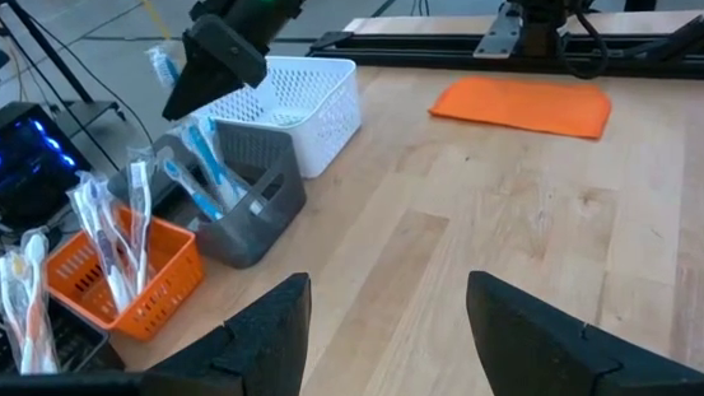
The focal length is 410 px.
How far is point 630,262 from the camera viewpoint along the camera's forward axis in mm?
336

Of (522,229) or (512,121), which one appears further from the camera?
(512,121)

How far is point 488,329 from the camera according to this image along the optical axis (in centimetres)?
9.1

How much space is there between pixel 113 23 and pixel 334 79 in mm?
5240

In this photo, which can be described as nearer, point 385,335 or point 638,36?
point 385,335

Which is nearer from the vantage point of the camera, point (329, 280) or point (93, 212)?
point (329, 280)

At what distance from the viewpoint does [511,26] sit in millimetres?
626

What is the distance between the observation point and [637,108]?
1.536ft

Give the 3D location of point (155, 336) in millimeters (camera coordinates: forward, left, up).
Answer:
(391, 190, -135)

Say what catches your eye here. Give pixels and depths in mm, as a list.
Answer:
- orange bin (130, 280): 399 mm
- grey bin (257, 198): 401 mm

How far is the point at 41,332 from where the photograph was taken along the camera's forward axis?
35.8 centimetres

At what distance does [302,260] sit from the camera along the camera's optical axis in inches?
16.58

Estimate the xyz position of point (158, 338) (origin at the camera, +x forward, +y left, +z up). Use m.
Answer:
(0.389, 0.187, -0.135)

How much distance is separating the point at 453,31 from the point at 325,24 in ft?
9.058

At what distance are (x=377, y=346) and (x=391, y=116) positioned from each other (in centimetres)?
33.4

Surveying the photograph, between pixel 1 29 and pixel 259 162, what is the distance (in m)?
2.879

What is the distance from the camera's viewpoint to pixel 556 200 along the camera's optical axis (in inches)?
15.77

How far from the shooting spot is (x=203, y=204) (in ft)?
1.553
